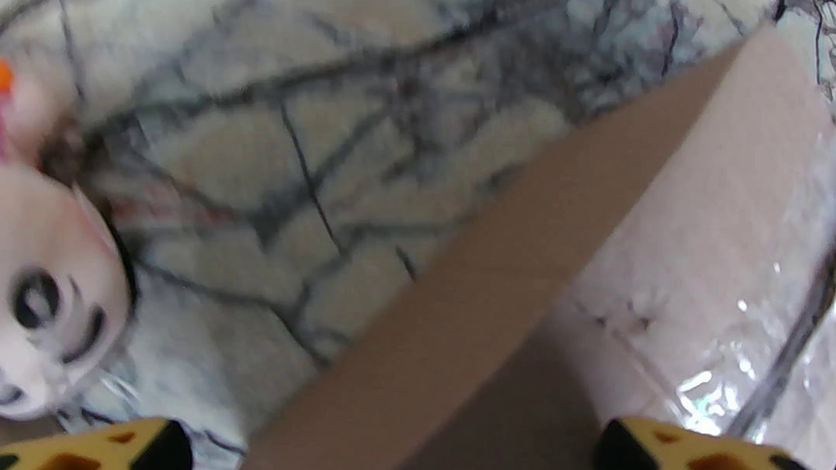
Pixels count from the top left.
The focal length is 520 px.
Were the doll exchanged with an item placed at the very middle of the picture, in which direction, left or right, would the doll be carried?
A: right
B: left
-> A
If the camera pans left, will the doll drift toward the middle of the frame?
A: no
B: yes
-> B
